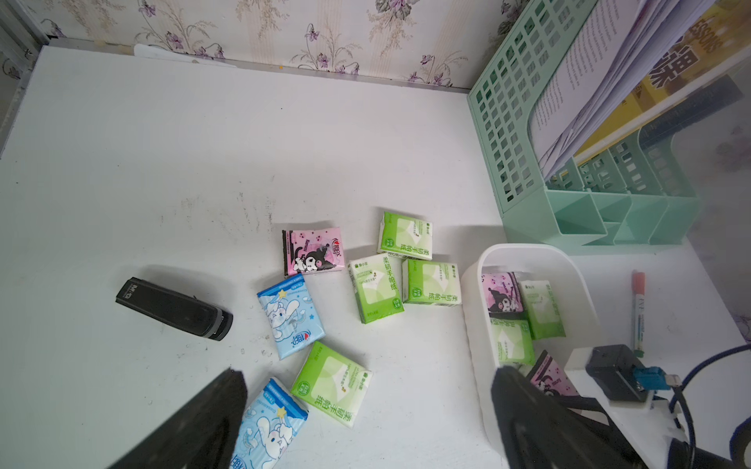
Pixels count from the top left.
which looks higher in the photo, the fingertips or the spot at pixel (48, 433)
the fingertips
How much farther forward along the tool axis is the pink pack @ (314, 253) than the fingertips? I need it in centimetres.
21.6 cm
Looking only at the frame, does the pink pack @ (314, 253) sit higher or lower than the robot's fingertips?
higher
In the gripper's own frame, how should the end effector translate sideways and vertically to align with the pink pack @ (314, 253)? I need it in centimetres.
7.0 cm left; 8.1 cm down
